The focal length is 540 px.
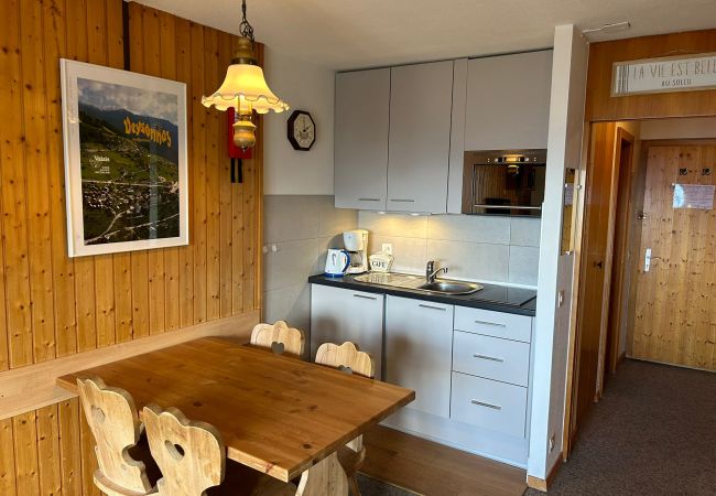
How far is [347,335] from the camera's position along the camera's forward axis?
3682 millimetres

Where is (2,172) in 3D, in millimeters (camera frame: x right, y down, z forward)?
(-1333, -283, 2043)

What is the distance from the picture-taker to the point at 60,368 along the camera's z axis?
227 cm

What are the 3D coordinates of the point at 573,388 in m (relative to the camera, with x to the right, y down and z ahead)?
(1.30, 0.85, 3.29)

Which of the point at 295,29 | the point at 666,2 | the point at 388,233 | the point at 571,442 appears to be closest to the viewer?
the point at 666,2

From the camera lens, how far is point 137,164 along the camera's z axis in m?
2.48

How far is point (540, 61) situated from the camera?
3.03m

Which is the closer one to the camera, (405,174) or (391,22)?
(391,22)

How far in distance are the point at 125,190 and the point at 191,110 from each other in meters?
0.55

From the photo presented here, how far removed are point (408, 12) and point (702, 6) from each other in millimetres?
1227

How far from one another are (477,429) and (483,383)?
326 millimetres

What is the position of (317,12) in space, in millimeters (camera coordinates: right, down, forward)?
(-186, -1085, 2512)

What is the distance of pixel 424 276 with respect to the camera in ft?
13.0

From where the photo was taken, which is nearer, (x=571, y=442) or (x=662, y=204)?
(x=571, y=442)

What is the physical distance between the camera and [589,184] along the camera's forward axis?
10.2 ft

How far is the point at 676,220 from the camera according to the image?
4.79 meters

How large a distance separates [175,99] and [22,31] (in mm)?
692

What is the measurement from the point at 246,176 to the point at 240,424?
1.61 m

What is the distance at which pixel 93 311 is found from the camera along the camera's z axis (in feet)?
7.84

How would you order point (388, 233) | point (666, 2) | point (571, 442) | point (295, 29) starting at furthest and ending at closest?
point (388, 233) > point (571, 442) > point (295, 29) > point (666, 2)

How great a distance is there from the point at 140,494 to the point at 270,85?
7.57 feet

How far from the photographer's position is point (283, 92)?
3.39 meters

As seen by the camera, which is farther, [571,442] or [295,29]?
[571,442]
